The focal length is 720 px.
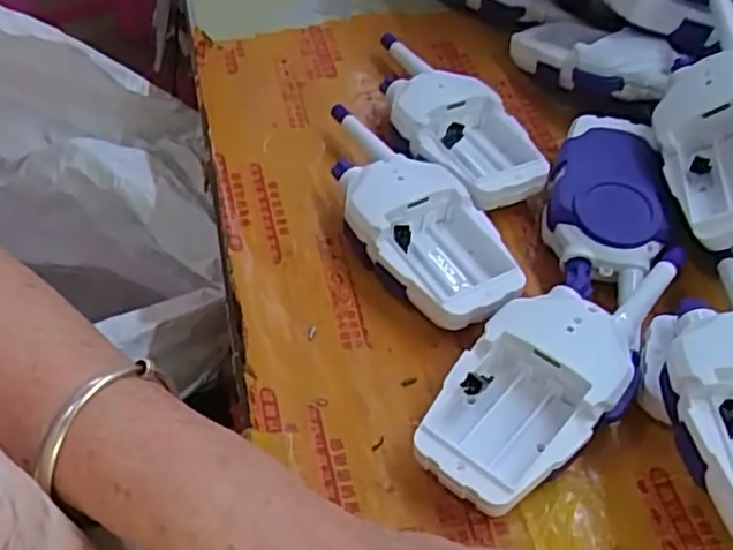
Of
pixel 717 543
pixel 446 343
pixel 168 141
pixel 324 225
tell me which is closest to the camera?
pixel 717 543

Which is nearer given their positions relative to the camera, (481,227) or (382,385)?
(382,385)

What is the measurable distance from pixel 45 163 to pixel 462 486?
0.409m

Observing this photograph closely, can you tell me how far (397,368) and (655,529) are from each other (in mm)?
132

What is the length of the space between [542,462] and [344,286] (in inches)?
5.54

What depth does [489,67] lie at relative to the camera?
20.14 inches

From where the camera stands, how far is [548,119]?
49.4 centimetres

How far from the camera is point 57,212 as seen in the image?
0.561 m

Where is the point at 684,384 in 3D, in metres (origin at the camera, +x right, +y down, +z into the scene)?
(0.124, 0.043, 0.283)

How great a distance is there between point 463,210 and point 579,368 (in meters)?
0.114

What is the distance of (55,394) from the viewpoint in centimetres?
24.0

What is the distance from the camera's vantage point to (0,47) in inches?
21.71

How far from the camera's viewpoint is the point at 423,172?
1.283 feet

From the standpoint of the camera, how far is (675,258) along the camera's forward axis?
0.358m

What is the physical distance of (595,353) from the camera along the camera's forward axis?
1.029 ft

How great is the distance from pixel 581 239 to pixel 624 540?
0.485ft

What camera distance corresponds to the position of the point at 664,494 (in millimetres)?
311

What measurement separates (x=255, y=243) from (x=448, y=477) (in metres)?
0.176

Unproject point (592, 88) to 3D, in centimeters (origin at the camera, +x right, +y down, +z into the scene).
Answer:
(14.1, -11.6, 46.0)

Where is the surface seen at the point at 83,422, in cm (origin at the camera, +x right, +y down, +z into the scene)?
(-9.4, 4.9, 23.2)

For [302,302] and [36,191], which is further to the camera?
[36,191]

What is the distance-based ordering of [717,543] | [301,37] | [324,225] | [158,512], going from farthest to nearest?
[301,37], [324,225], [717,543], [158,512]

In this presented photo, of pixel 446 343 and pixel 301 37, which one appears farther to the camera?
pixel 301 37
